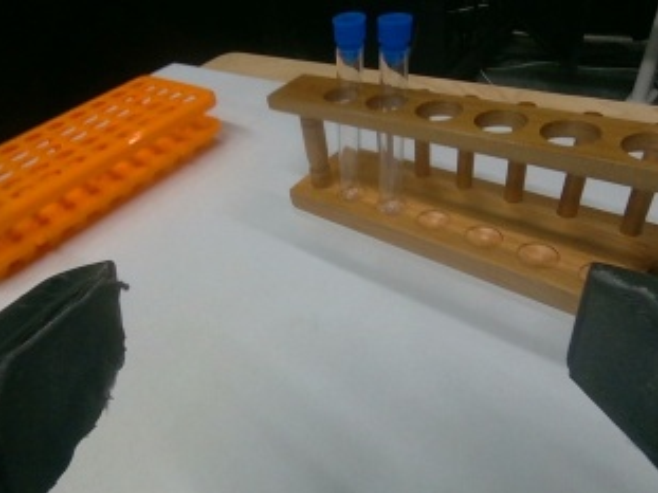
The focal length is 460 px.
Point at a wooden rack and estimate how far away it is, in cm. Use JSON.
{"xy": [523, 238], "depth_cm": 24.8}
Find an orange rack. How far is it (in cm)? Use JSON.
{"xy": [34, 189], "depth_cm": 33.1}
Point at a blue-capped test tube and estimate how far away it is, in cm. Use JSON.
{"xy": [350, 22], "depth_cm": 23.1}
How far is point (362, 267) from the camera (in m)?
0.275
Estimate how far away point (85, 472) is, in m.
0.212
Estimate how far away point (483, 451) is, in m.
0.185
